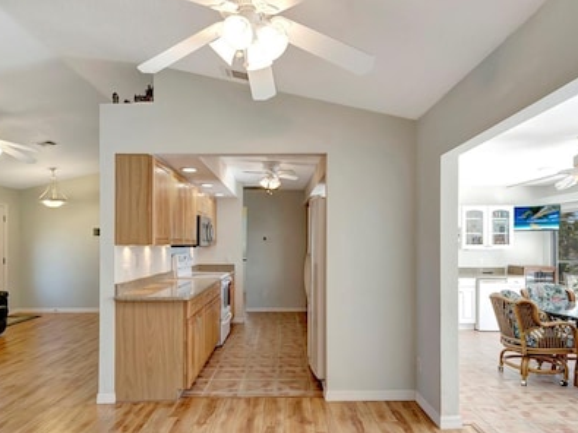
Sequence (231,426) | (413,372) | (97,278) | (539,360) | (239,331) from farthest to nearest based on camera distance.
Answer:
(97,278) → (239,331) → (539,360) → (413,372) → (231,426)

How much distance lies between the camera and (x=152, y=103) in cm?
364

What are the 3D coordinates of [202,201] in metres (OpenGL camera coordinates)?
(-1.34, 0.22, -6.13)

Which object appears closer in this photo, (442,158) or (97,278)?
(442,158)

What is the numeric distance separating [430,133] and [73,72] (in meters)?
3.49

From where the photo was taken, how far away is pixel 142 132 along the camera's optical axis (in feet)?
11.9

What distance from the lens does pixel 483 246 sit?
23.0 feet

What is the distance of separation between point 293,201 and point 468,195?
11.3 feet

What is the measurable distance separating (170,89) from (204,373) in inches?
114

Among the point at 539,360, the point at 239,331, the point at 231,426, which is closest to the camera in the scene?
the point at 231,426

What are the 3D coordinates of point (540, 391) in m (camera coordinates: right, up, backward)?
(2.48, -1.73, -3.83)

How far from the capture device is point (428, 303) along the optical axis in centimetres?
331

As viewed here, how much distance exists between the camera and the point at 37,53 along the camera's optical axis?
362 cm

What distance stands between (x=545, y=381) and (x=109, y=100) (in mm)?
5785

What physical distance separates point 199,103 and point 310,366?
2.91m

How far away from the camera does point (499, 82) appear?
7.76ft

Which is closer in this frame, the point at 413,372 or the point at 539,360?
the point at 413,372

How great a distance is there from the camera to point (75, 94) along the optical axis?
14.7ft

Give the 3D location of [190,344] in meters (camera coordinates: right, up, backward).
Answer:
(-0.93, -1.22, -3.67)

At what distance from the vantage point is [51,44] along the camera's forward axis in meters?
3.43

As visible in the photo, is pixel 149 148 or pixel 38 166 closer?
pixel 149 148

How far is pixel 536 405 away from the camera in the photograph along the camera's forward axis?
3.46 meters

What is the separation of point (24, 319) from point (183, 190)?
4.80 meters
